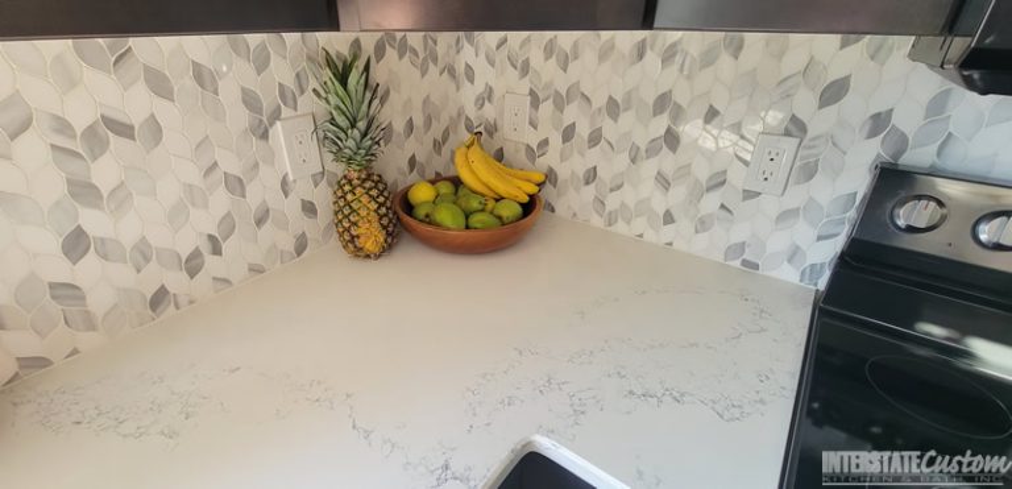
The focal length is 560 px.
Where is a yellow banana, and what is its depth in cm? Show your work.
Pixel: (504, 168)
Edge pixels: (473, 135), (533, 194)
Size in the image = √((533 − 473)² + (194 − 135)²) = 84 px
Physical size ≈ 17.0 cm
Depth = focal length × physical size / size in the image = 560 × 17.0 / 84 = 113.3 cm
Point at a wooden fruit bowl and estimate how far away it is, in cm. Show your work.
Pixel: (467, 235)
Edge pixels: (401, 223), (530, 230)
Size in the image = √((530 − 401)² + (230 − 223)²) = 129 px
Physical size ≈ 23.7 cm
Depth = focal length × physical size / size in the image = 560 × 23.7 / 129 = 102.9 cm
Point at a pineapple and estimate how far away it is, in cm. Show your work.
Pixel: (357, 157)
Edge pixels: (344, 62), (370, 257)
Size in the image = √((370 − 344)² + (257 − 62)²) = 197 px
Physical size ≈ 34.3 cm
Depth = focal length × physical size / size in the image = 560 × 34.3 / 197 = 97.5 cm
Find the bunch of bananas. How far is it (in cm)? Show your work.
Pixel: (493, 173)
Edge pixels: (453, 153), (536, 193)
Size in the image = √((536 − 453)² + (193 − 153)²) = 92 px
Physical size ≈ 18.3 cm
Depth = focal length × physical size / size in the image = 560 × 18.3 / 92 = 111.4 cm
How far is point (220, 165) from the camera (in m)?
0.863
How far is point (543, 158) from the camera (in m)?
1.154
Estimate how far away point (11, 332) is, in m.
0.720
